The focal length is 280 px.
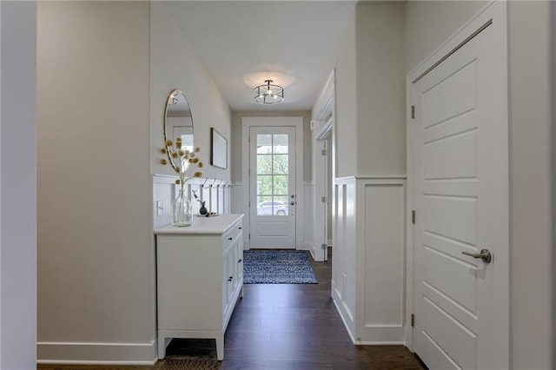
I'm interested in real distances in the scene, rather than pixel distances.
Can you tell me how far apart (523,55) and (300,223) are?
4.37m

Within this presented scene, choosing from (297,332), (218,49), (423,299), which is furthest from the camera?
(218,49)

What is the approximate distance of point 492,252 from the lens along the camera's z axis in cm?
128

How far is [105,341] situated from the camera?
1919mm

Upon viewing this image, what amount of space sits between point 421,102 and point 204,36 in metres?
1.93

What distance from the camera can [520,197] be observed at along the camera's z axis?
1.10 m

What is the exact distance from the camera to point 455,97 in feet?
5.08

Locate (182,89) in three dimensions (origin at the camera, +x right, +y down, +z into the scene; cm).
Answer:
(-85, -85, 253)

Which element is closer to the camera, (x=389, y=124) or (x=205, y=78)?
(x=389, y=124)

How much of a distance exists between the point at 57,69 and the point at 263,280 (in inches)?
112

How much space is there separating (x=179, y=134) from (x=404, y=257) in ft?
6.76

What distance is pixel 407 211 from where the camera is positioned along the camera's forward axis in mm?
2102

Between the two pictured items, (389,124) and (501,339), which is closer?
(501,339)

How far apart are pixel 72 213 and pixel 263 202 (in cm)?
354

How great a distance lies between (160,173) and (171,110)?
1.83ft

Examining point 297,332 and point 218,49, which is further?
point 218,49

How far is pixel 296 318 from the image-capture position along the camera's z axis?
2527mm

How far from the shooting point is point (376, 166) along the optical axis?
6.95ft

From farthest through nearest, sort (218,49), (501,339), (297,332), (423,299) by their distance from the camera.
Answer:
(218,49), (297,332), (423,299), (501,339)

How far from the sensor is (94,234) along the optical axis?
1.92 meters

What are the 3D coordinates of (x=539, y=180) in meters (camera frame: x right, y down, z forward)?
(0.93, -0.02, 1.01)

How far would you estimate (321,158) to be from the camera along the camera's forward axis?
15.3 feet

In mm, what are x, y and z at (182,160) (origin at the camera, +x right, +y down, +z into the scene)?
(-843, -219, 2521)
